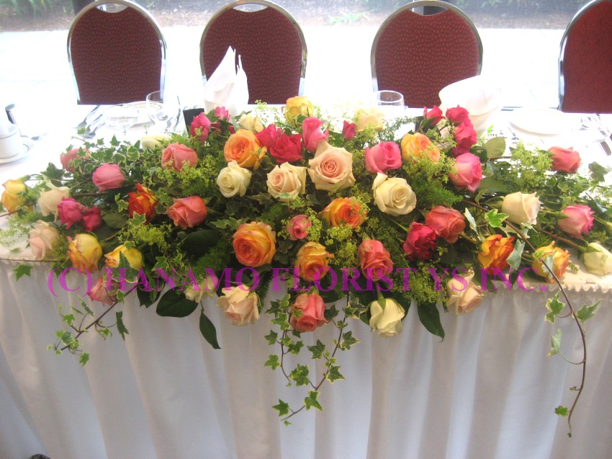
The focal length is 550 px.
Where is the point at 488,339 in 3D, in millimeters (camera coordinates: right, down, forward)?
(345, 207, 1033)

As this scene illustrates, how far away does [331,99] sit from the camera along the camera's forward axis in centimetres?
125

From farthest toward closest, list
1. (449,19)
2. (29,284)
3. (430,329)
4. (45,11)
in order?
(45,11)
(449,19)
(29,284)
(430,329)

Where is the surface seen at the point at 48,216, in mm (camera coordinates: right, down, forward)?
(-508, -26, 1080)

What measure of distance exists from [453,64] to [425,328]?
1320 millimetres

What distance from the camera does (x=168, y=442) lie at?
4.14 ft

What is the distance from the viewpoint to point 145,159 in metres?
1.07

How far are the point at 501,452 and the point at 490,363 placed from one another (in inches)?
12.0

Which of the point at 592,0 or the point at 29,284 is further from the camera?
the point at 592,0

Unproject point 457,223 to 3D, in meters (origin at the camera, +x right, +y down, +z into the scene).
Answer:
(0.25, -0.01, 0.89)

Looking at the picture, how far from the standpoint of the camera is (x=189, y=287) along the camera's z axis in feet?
3.02

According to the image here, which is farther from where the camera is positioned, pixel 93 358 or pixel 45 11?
pixel 45 11

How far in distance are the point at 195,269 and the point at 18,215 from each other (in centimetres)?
45

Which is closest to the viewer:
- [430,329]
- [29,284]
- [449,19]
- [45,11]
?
[430,329]

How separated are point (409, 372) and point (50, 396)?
2.70ft

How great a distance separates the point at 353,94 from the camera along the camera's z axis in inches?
49.1

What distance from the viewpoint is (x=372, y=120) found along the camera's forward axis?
1052 mm

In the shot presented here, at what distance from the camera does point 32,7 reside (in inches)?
140

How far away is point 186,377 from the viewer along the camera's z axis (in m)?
1.18

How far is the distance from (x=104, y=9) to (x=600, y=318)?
1969 millimetres

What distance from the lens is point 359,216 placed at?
2.96ft

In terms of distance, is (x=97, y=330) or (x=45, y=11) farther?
(x=45, y=11)

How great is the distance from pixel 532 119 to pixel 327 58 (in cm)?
220
